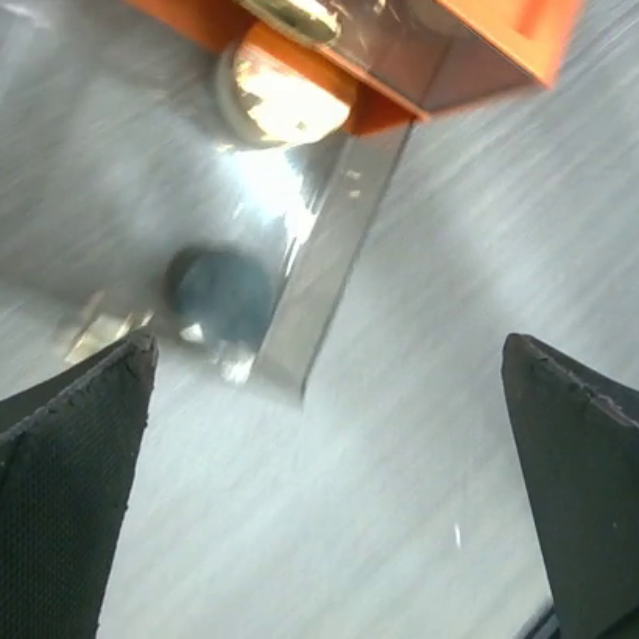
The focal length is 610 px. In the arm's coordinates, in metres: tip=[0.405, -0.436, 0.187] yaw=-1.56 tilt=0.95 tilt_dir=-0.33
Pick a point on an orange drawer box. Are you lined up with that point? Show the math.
Orange drawer box: pixel (446, 0)
Going straight down, the gripper lands at: (210, 308)
Error right in the image: about 0.043 m
Error up in the image: about 0.098 m
Image right, in the arm's axes = (cos(yaw), sin(yaw)) = (cos(-1.56), sin(-1.56)) = (0.011, -1.000)
Image up, in the arm's axes = (-sin(yaw), cos(yaw)) = (1.000, 0.011)
Move = error right * image right + error up * image up = 0.043 * (0.011, -1.000) + 0.098 * (1.000, 0.011) = (0.098, -0.042) m
Target = tip + move = (0.405, -0.436) + (0.098, -0.042) = (0.503, -0.478) m
Length of the move = sqrt(0.098^2 + (-0.042)^2) = 0.107 m
Lined up (within 0.02 m)? 0.107 >= 0.02, so no
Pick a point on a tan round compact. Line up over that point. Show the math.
Tan round compact: pixel (282, 94)
Going straight down, the gripper lands at: (210, 308)
Error right in the image: about 0.027 m
Error up in the image: about 0.092 m
Image right, in the arm's axes = (cos(yaw), sin(yaw)) = (cos(-1.56), sin(-1.56)) = (0.011, -1.000)
Image up, in the arm's axes = (-sin(yaw), cos(yaw)) = (1.000, 0.011)
Move = error right * image right + error up * image up = 0.027 * (0.011, -1.000) + 0.092 * (1.000, 0.011) = (0.092, -0.026) m
Target = tip + move = (0.405, -0.436) + (0.092, -0.026) = (0.497, -0.462) m
Length of the move = sqrt(0.092^2 + (-0.026)^2) = 0.096 m
Lined up before moving (within 0.02 m)? 0.096 >= 0.02, so no
